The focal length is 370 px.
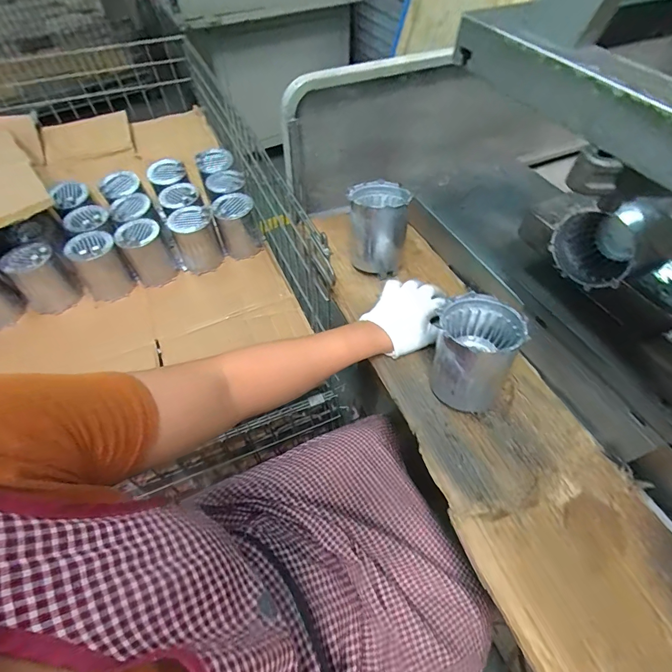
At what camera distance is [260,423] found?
803 mm

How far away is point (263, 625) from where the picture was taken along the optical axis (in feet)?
0.906

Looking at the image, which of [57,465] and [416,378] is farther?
[416,378]

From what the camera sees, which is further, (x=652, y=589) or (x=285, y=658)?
(x=652, y=589)

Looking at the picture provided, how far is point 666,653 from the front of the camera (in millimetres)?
335

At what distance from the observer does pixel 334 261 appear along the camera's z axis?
63.0 centimetres

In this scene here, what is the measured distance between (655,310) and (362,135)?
1.650ft

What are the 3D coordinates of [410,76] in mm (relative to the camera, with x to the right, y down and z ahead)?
(119, -414, 591)

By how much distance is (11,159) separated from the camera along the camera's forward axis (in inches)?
35.59

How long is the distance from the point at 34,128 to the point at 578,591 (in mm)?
1495

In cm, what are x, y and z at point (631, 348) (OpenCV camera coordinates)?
(34.5, 1.4, 43.1)

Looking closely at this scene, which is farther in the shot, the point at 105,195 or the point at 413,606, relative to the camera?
the point at 105,195

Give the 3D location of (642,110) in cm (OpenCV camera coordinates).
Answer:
(21.2, -15.6, 25.6)

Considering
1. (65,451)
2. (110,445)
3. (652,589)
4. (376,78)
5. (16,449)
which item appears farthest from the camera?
(376,78)

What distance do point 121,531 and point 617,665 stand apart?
43.0cm

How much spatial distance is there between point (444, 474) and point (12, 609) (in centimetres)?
37.8

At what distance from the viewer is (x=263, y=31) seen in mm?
1675

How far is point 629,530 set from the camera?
39.5cm

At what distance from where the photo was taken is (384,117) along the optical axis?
0.634m

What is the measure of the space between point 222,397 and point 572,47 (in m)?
0.441

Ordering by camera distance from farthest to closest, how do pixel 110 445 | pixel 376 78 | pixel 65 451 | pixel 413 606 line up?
pixel 376 78
pixel 413 606
pixel 110 445
pixel 65 451

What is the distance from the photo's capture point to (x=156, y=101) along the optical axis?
1149 mm

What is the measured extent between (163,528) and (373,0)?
221.1cm
